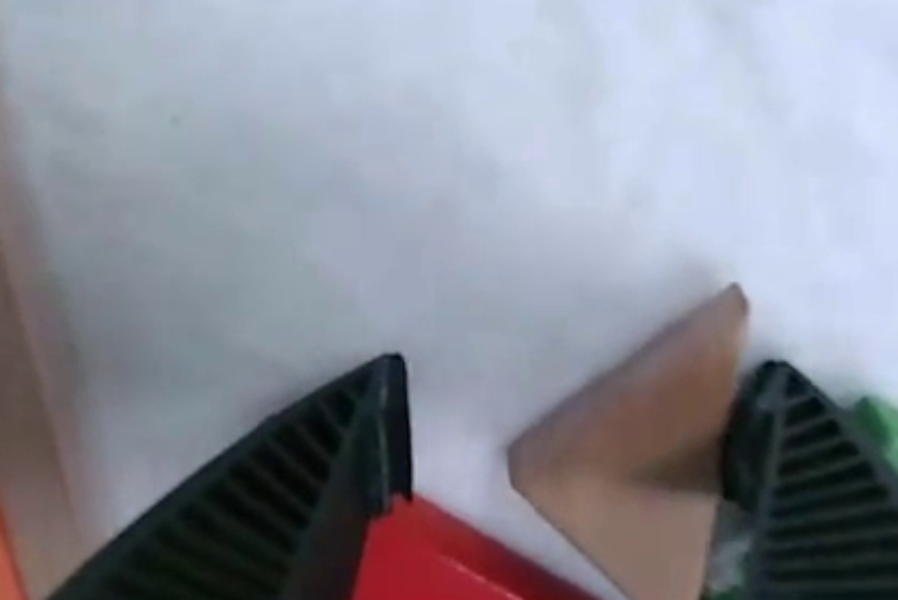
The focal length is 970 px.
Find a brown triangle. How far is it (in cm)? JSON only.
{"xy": [615, 468], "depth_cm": 11.4}
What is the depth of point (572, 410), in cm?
11.7
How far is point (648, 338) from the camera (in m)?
0.116
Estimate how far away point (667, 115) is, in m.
0.105
